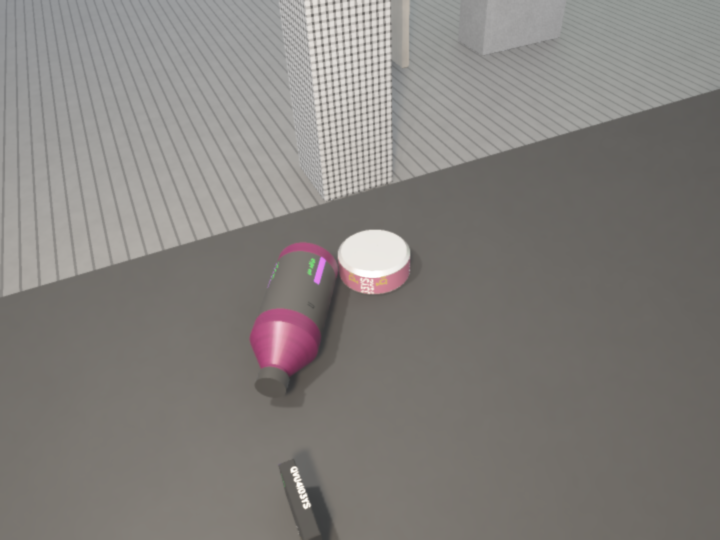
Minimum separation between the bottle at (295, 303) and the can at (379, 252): 0.9 centimeters
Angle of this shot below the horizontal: 41 deg
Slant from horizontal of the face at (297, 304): 21 deg
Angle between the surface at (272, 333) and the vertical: 56 deg
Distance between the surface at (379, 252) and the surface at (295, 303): 14.6 centimeters
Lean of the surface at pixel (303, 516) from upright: 90 deg
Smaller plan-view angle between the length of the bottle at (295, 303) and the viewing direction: 10 deg
